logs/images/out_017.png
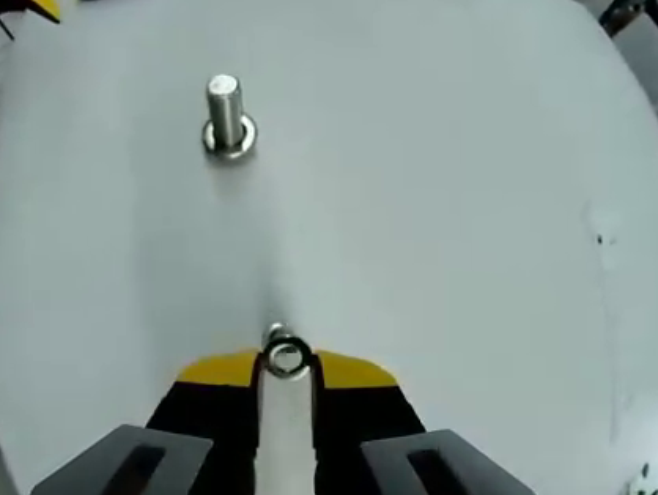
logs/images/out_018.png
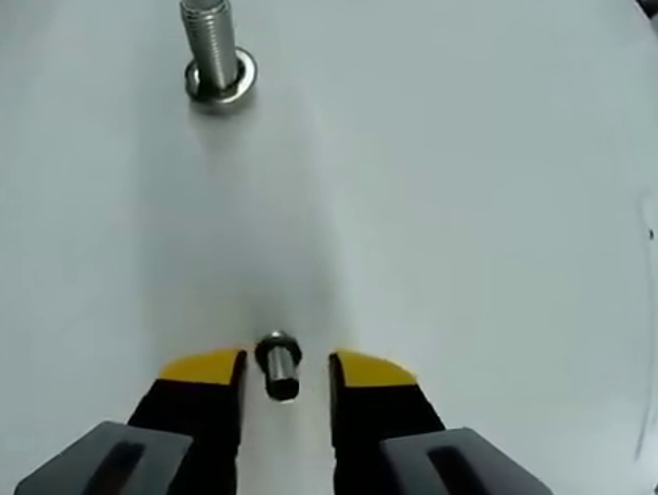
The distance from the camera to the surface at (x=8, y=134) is 0.13 meters.
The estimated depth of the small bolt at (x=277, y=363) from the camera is 0.13 meters.
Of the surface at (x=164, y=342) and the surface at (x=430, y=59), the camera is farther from the surface at (x=430, y=59).
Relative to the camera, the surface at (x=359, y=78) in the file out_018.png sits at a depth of 0.17 meters.
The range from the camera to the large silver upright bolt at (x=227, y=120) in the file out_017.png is 0.17 meters.
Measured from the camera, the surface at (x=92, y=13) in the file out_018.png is 0.15 meters away.
